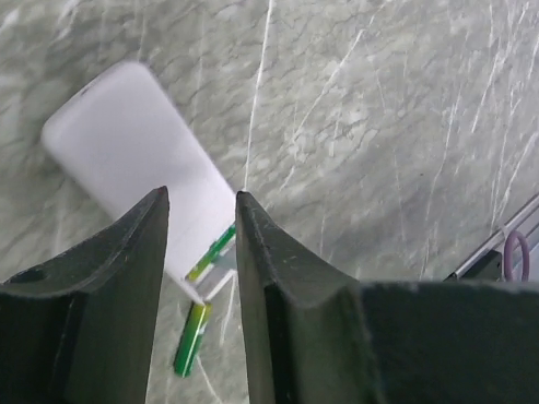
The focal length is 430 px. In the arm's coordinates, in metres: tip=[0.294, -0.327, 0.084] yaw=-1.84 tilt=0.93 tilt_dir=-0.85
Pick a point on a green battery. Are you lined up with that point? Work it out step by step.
Green battery: at (199, 315)
Where the gripper would land if it went straight down: (136, 174)
Gap right in the image ≈ 0.044 m
Gap up in the image ≈ -0.089 m
Image right, in the arm's axes = (cos(yaw), sin(yaw)) = (cos(-1.84), sin(-1.84)) = (-0.266, -0.964)
Image up, in the arm's axes = (-sin(yaw), cos(yaw)) = (0.964, -0.266)
Move = gap right × image right + gap up × image up = 0.044 × (-0.266, -0.964) + (-0.089) × (0.964, -0.266) = (-0.098, -0.019) m
New position = tip + move = (0.294, -0.327) + (-0.098, -0.019) = (0.196, -0.346) m
Distance to move = √((-0.098)² + (-0.019)²) = 0.100 m
Lined up (within 0.02 m)? 0.100 ≥ 0.02, so no
